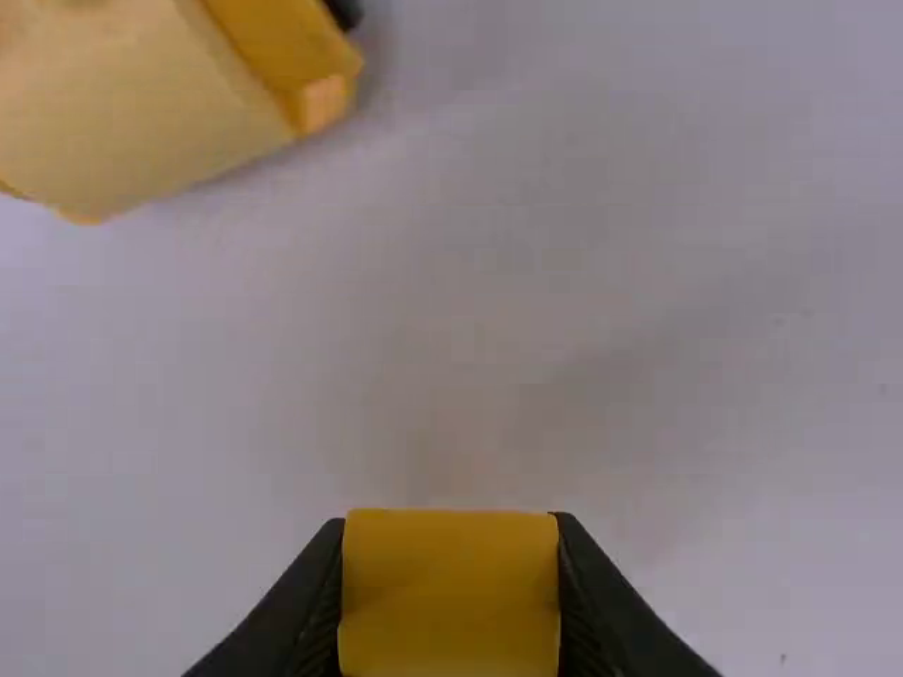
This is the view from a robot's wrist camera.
fingertip-to-smaller yellow block @ x=449, y=594 lateral offset ... Left by 0.1 centimetres
the smaller yellow block @ x=449, y=594 camera distance ... 7.8 centimetres
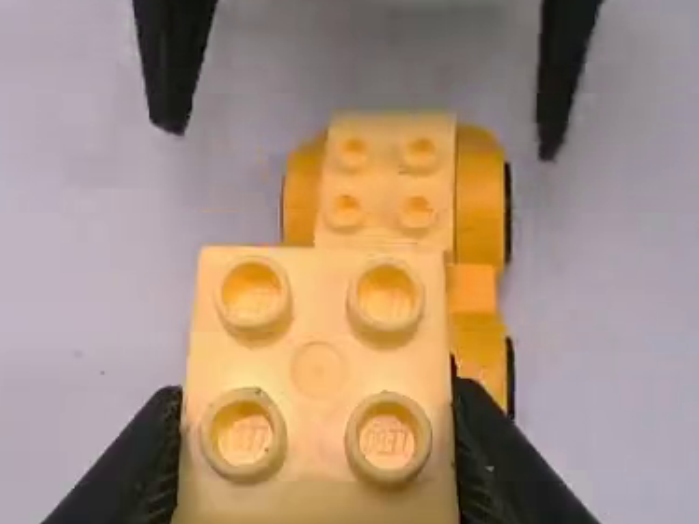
the yellow block @ x=317, y=454 camera distance ... 8.2 centimetres
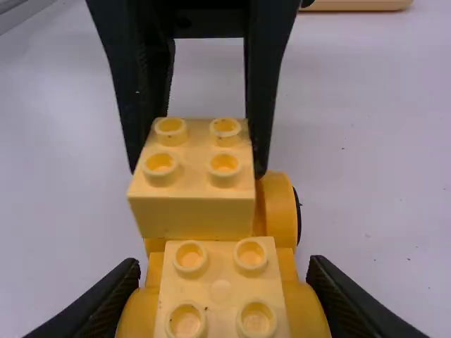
the yellow four-stud block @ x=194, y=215 camera distance ... 7.4 centimetres
